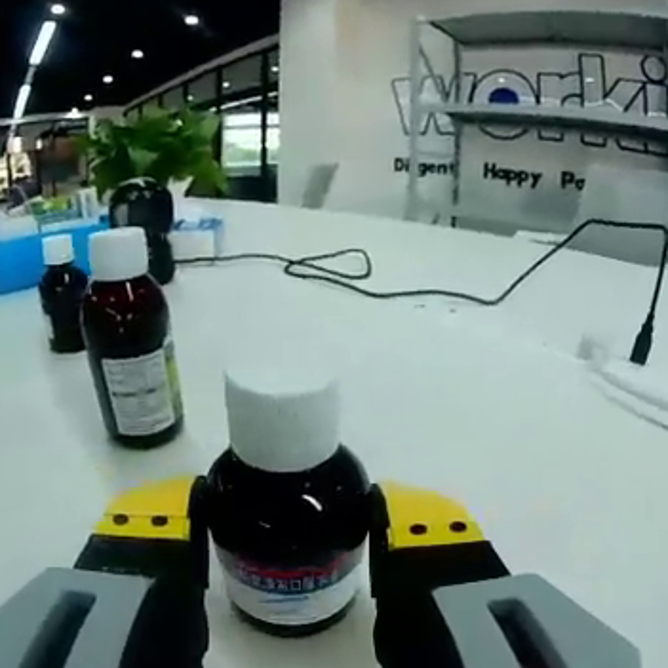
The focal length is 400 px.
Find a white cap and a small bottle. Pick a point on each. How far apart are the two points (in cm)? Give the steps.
White cap: at (282, 406), depth ≈ 8.4 cm
Small bottle: at (63, 286), depth ≈ 29.6 cm
Gap in the image plane ≈ 19.8 cm
Depth gap = 29.6 - 8.4 = 21.2 cm
Total distance = √(gap in the image plane² + depth gap²) = √(19.8² + 21.2²) = 29.0 cm
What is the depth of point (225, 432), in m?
0.220
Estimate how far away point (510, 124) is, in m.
2.093
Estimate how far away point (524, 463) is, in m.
0.181
